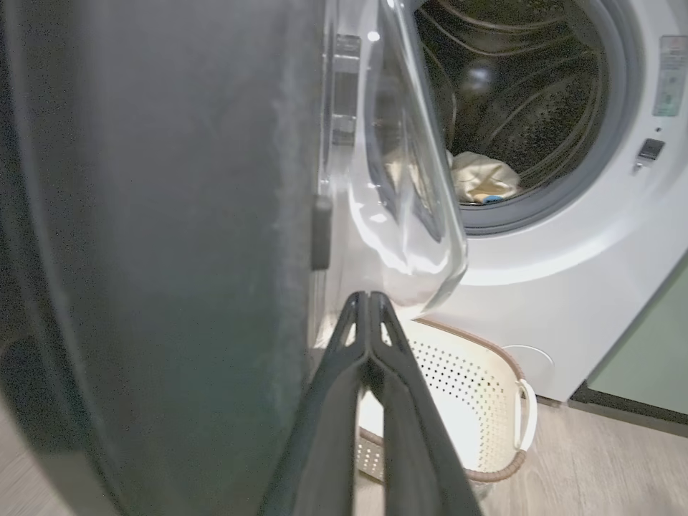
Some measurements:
- Where in the image do you see the clothes, and how far from the camera (in cm)? Answer 'None' if you can't see it.
- (483, 175), 52 centimeters
